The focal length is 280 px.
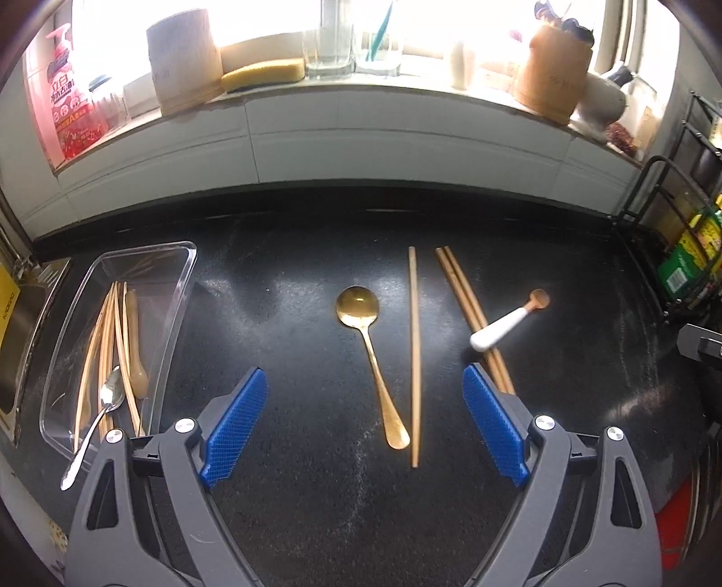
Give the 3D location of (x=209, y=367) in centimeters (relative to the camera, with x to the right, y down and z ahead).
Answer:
(-14.9, 7.3, 23.6)

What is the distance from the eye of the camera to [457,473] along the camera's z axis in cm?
18.8

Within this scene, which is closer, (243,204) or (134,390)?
(134,390)

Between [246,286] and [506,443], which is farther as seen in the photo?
[246,286]

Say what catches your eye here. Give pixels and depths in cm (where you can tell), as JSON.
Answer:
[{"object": "gold metal spoon", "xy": [371, 356], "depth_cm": 25.2}, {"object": "clear tray", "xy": [181, 289]}, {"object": "chopsticks", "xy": [469, 307], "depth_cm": 28.3}, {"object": "windowsill", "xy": [361, 81], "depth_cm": 25.8}, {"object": "black speckled bench", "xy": [316, 519], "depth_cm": 16.3}, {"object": "white-handled spoon", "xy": [505, 327], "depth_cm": 25.8}]

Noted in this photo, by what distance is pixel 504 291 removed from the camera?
30.3cm

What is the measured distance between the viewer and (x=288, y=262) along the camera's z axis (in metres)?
0.32

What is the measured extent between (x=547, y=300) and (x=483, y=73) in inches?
13.39

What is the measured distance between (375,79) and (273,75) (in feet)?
0.41

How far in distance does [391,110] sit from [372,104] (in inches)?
0.98

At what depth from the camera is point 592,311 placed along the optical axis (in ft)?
0.95

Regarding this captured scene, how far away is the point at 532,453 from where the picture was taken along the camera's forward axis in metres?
0.06

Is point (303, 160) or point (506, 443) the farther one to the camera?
point (303, 160)

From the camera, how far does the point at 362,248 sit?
0.33m

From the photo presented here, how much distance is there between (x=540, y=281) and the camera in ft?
1.04

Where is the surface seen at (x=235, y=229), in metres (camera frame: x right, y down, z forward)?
(-0.177, -0.090, 0.354)

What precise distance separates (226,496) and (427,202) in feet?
1.37

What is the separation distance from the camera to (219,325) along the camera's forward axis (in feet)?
0.87
